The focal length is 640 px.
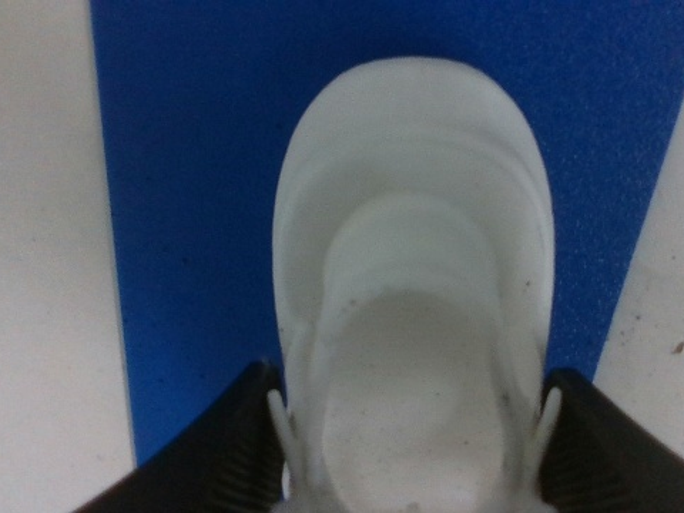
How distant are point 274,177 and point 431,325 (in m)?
0.05

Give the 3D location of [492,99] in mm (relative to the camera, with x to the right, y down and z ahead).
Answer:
(29, -30, 123)

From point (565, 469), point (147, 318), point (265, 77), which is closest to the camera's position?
point (565, 469)

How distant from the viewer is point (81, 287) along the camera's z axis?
0.497ft

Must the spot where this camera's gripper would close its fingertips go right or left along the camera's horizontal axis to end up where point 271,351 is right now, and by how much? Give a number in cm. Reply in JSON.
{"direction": "left", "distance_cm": 2.9}

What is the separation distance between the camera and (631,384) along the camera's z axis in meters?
0.15

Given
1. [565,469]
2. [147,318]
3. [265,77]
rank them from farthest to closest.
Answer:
[147,318] → [265,77] → [565,469]

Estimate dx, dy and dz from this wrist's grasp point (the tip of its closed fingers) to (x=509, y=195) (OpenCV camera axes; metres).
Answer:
(0.020, -0.043, 0.006)

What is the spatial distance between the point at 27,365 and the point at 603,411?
0.13 metres

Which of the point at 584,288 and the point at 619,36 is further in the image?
the point at 584,288

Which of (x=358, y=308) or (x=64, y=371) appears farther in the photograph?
(x=64, y=371)

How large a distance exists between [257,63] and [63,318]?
0.254ft

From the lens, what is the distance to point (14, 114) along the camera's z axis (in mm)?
135

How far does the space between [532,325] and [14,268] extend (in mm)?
117

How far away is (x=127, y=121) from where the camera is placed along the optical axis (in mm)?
133

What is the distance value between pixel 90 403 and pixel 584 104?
0.14m

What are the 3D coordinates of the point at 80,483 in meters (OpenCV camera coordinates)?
(-0.070, 0.061, 0.178)

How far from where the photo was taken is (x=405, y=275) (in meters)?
0.12

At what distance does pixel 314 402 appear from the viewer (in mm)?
117

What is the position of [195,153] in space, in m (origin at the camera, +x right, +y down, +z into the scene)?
(-0.030, -0.021, 0.135)

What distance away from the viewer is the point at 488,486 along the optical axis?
113 millimetres

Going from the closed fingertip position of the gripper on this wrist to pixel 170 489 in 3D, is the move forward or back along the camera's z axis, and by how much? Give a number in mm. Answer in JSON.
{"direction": "back", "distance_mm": 38}

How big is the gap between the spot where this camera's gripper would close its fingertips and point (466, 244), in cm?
3.5

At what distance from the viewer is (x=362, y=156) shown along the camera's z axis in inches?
4.84

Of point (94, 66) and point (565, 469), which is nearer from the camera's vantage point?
point (565, 469)

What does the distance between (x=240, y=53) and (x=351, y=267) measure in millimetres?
46

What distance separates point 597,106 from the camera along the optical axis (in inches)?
4.79
